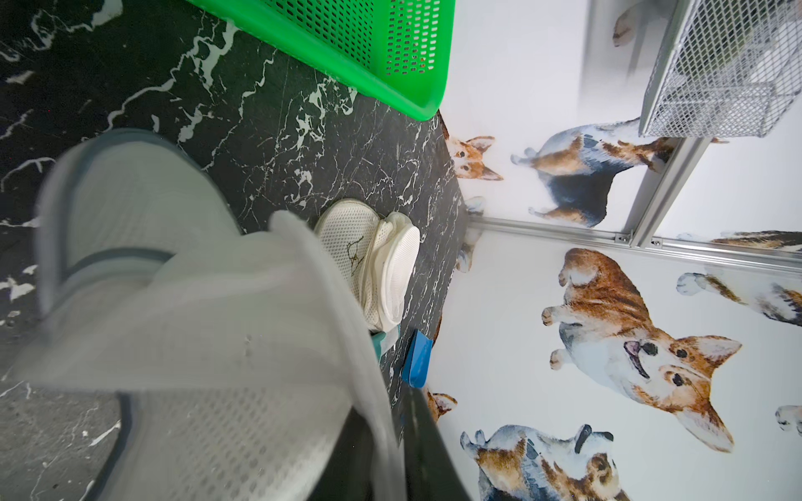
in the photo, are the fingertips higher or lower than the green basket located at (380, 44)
The fingertips are lower in the photo.
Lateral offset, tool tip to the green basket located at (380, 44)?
It's 1.6 centimeters left.
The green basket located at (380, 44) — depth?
39.4 centimeters, roughly.
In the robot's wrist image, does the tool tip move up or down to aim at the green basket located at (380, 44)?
Camera frame says up.
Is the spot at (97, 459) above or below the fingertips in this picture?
The spot at (97, 459) appears below the fingertips in the picture.
